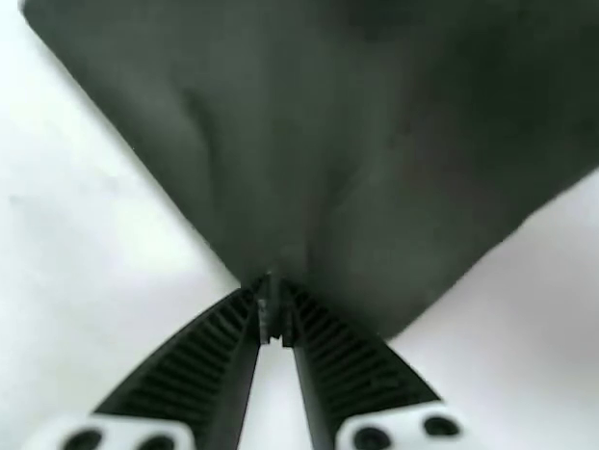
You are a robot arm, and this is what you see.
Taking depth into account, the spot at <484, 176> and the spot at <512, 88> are 29 mm apart.
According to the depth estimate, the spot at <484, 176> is 142 mm from the camera.
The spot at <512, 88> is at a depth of 140 mm.
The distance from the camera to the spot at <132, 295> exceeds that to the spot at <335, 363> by 70 mm.
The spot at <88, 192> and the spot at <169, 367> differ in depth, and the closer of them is the spot at <169, 367>.
